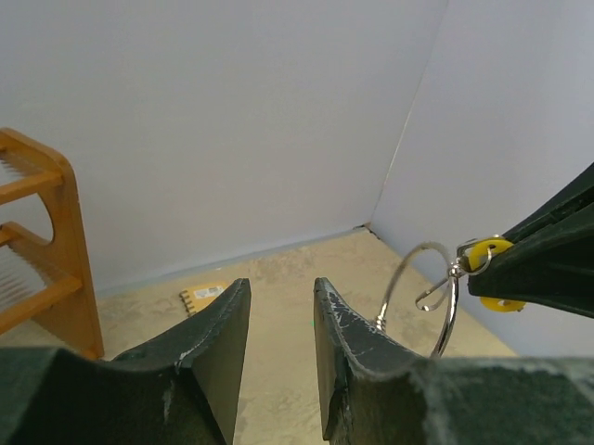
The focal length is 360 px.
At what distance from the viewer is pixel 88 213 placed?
54.3 centimetres

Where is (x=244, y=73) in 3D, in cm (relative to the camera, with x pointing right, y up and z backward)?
(-8.9, 23.7, -55.9)

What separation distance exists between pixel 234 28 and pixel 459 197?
542 millimetres

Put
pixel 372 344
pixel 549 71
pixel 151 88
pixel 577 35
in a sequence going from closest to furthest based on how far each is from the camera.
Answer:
pixel 372 344, pixel 151 88, pixel 577 35, pixel 549 71

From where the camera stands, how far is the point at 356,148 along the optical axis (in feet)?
2.61

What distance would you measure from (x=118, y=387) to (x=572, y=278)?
0.18 meters

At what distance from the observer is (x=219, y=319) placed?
97 mm

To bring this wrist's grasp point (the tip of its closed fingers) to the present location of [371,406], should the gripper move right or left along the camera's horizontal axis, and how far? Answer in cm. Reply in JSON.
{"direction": "right", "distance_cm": 1.8}

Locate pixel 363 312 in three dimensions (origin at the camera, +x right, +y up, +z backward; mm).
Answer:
(116, -164, -680)

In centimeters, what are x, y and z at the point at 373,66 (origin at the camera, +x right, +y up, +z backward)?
(13.9, 30.8, -69.3)

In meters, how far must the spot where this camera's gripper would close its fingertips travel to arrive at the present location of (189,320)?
0.06

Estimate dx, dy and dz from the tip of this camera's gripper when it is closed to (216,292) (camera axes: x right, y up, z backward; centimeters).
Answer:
(-14.1, -9.3, -48.6)

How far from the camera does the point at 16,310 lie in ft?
1.18

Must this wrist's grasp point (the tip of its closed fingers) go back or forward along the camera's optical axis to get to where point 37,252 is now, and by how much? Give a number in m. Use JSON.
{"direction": "forward", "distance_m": 0.280}

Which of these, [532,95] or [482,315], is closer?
[532,95]

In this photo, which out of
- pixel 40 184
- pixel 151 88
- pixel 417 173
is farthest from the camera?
pixel 417 173

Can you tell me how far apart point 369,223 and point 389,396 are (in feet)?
3.14

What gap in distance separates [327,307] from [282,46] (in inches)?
21.86

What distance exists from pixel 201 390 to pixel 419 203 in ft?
2.73

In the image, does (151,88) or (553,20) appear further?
(553,20)

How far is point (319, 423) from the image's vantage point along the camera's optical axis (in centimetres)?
48.9

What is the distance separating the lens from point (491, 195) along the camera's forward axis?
2.297 feet

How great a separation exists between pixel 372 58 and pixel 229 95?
0.29 metres

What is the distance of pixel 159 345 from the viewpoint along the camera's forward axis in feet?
0.26

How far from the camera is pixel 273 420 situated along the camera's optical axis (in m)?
0.48

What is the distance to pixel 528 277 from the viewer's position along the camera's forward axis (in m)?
0.16

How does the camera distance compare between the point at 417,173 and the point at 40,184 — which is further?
the point at 417,173
